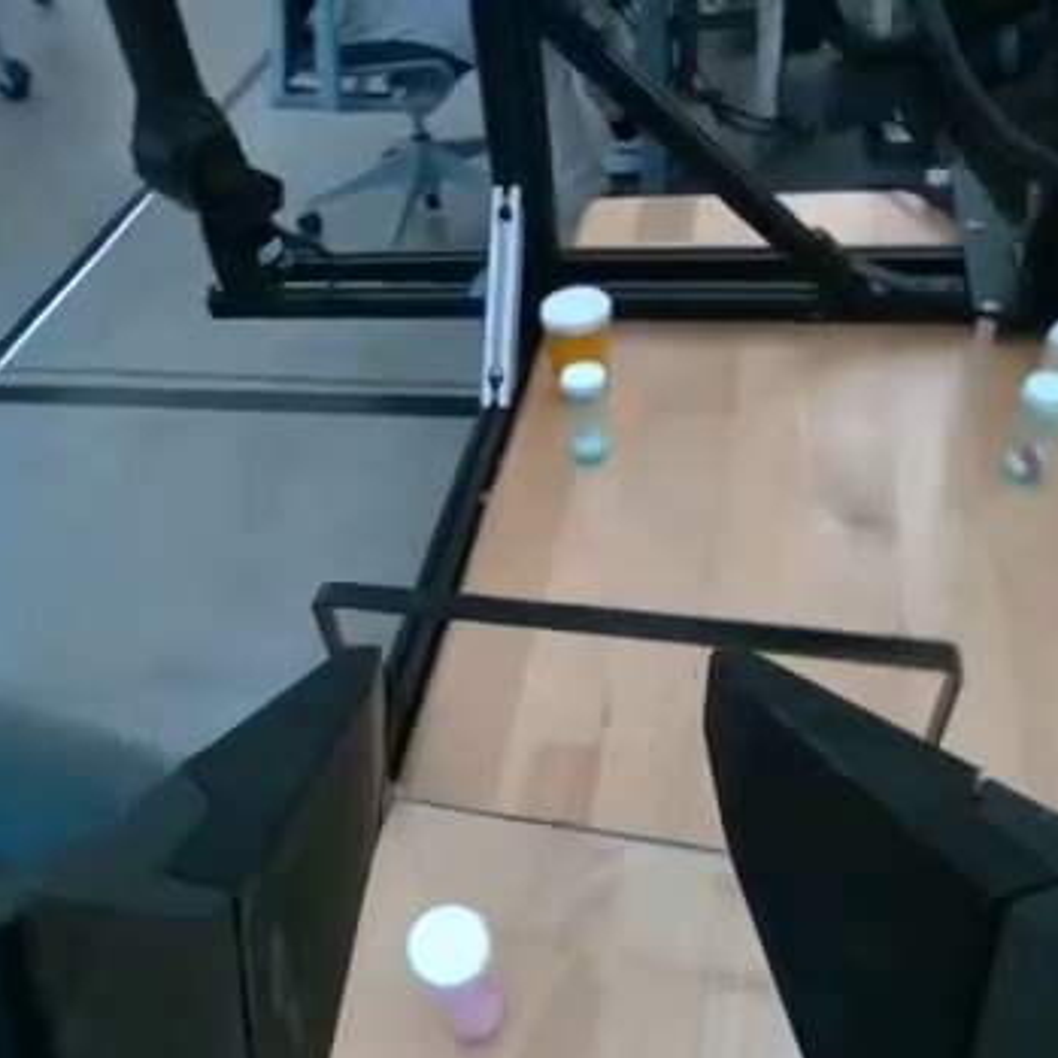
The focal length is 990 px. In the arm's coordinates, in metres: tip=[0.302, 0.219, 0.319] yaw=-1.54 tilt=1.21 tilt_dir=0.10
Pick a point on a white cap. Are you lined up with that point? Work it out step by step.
White cap: at (450, 929)
Where the gripper would land if lowered straight down: below the picture
Offset right in the picture ≈ -0.054 m
Offset up in the picture ≈ 0.086 m
Picture right, in the arm's axes = (cos(yaw), sin(yaw)) = (cos(-1.54), sin(-1.54)) = (0.031, -1.000)
Picture up, in the arm's axes = (-sin(yaw), cos(yaw)) = (1.000, 0.031)
Move = offset right · picture right + offset up · picture up = -0.054 · (0.031, -1.000) + 0.086 · (1.000, 0.031) = (0.084, 0.057) m
Goal = tip + move = (0.302, 0.219) + (0.084, 0.057) = (0.386, 0.276) m
Length of the move = √(0.084² + 0.057²) = 0.102 m
Lined up (within 0.02 m)? 0.102 ≥ 0.02, so no
